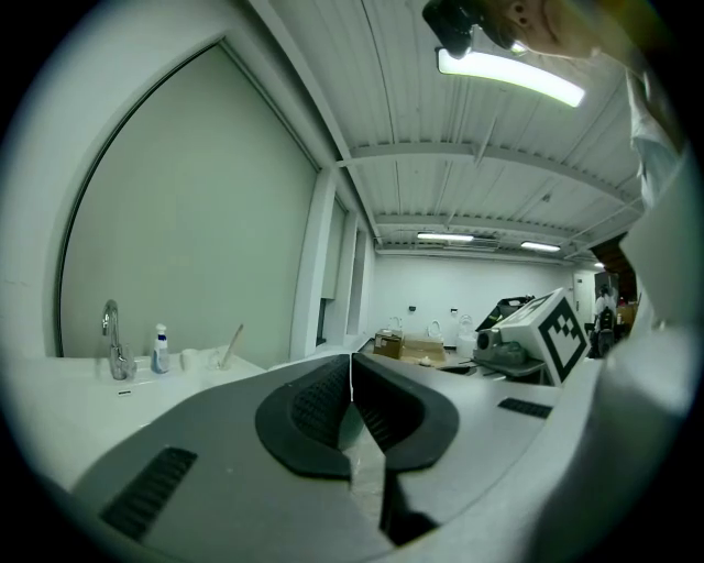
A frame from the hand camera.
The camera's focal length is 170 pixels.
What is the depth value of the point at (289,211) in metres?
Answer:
Approximately 1.27 meters
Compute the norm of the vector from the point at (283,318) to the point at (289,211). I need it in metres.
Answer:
Approximately 0.88 meters
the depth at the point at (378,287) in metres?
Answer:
Approximately 4.07 meters
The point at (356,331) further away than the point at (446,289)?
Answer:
No
